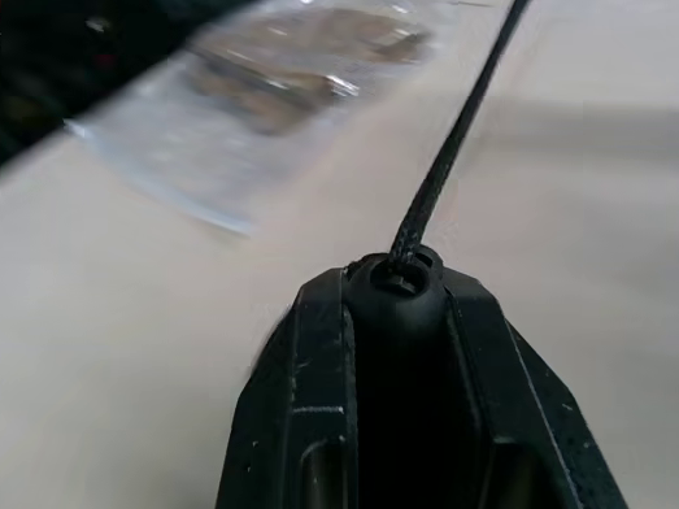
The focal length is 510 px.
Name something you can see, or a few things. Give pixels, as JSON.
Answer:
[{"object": "cord", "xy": [457, 144]}]

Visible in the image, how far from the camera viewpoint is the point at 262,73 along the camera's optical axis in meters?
0.460

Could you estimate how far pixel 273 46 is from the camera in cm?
46.7

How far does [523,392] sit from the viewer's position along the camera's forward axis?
0.062 metres

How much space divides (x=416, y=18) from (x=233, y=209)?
0.314 metres

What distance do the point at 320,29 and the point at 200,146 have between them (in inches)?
7.10

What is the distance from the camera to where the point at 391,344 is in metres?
0.072

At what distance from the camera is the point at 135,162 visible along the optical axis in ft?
1.363

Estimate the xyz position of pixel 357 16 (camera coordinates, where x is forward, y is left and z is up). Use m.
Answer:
(0.515, -0.019, 0.244)

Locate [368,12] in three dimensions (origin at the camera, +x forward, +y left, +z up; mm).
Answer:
(518, -29, 249)

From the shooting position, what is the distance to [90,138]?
1.487ft

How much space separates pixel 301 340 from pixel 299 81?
0.412m

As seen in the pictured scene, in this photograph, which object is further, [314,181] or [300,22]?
[300,22]

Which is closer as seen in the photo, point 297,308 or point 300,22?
point 297,308

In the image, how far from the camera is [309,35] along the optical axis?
1.590ft

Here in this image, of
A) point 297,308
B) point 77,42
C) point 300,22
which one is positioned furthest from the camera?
point 77,42

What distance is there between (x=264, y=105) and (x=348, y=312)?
40.2 centimetres

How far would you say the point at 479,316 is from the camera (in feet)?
0.244
